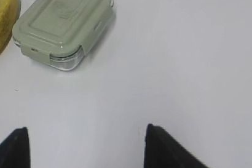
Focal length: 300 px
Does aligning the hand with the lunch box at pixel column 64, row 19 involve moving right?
no

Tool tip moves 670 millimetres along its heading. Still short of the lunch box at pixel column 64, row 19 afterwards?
no

